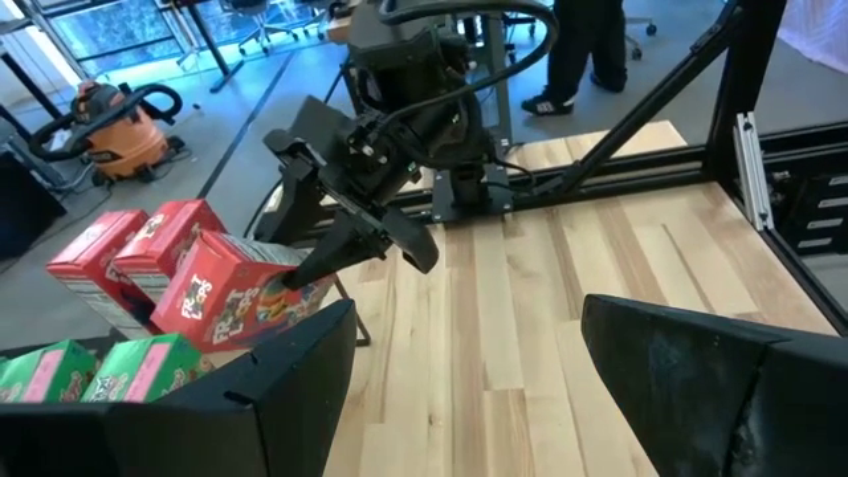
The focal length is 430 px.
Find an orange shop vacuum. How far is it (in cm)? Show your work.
Position in the image: (115, 139)
Opposite edges: (105, 183), (109, 85)
Size in pixels = √((109 − 105)² + (183 − 85)²) = 98 px
Actual size ≈ 70.1 cm
Depth = focal length × actual size / size in pixels = 430 × 70.1 / 98 = 307.6 cm
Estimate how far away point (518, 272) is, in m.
0.593
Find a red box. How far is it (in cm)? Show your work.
Position in the image: (228, 306)
Opposite edges: (212, 352), (272, 244)
Size in pixels = √((272 − 212)² + (352 − 244)²) = 124 px
Actual size ≈ 8.6 cm
Depth = focal length × actual size / size in pixels = 430 × 8.6 / 124 = 29.8 cm
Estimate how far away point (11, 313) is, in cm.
217.2
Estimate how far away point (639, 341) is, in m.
0.081
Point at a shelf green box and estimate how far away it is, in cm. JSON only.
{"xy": [151, 365], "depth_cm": 23.8}
